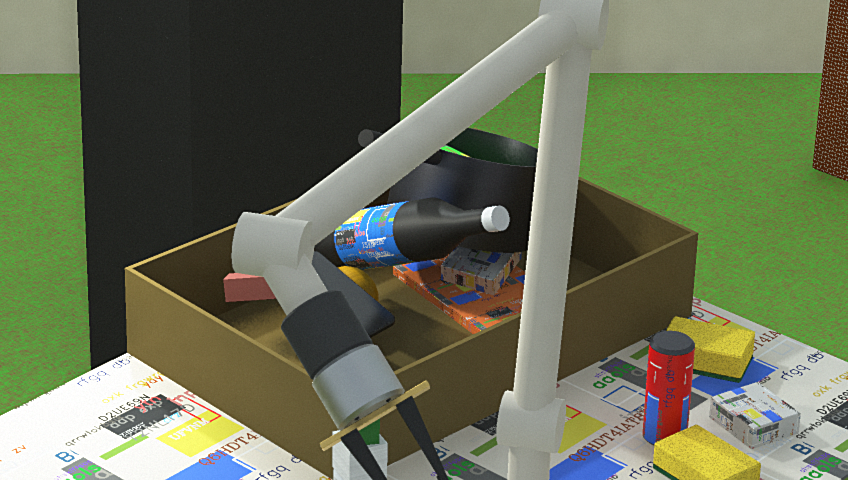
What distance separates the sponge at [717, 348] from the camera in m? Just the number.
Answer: 3.30
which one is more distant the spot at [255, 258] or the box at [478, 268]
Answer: box at [478, 268]
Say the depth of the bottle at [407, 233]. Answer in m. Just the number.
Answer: 3.27
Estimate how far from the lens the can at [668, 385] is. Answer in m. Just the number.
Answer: 3.12
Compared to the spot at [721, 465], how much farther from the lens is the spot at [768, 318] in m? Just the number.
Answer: 2.11
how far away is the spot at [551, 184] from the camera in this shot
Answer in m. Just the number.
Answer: 2.85
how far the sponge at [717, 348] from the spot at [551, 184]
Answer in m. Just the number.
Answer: 0.54
